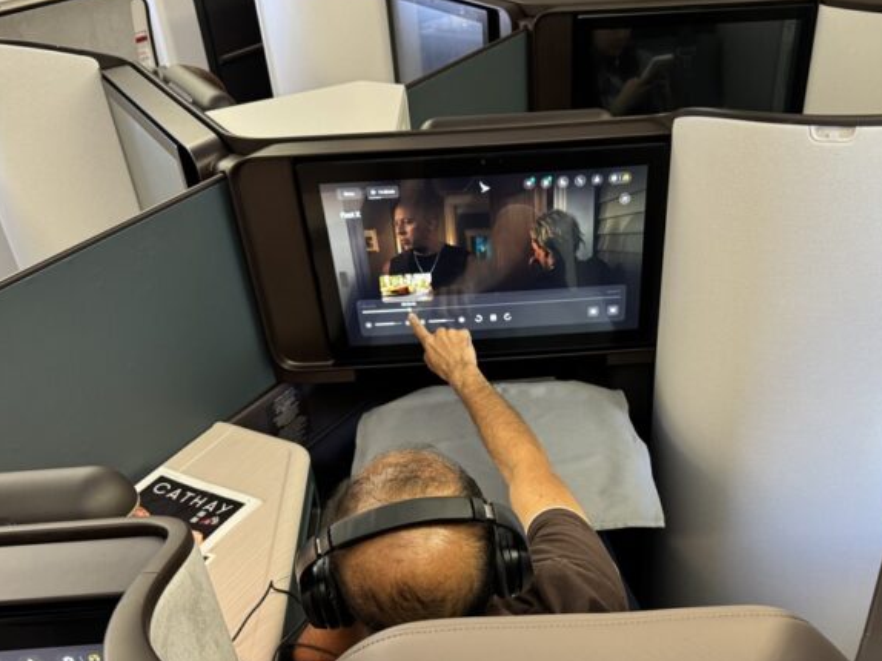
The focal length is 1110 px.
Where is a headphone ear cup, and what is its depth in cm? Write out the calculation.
Position in the image: (512, 561)
Opposite edges: (504, 526), (515, 595)
Size in pixels = sqrt((515 - 504)^2 + (595 - 526)^2) = 70 px
True size: about 6.7 cm
Distance from the camera = focal length * true size / size in pixels = 1110 * 6.7 / 70 = 106.2 cm
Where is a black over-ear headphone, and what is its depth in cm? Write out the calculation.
Position in the image: (409, 515)
Opposite edges: (298, 571), (523, 528)
Size in pixels = sqrt((523 - 298)^2 + (571 - 528)^2) = 229 px
True size: about 21.3 cm
Distance from the camera = focal length * true size / size in pixels = 1110 * 21.3 / 229 = 103.2 cm
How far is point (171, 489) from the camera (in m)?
1.464
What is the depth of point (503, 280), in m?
1.489
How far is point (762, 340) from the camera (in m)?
1.371
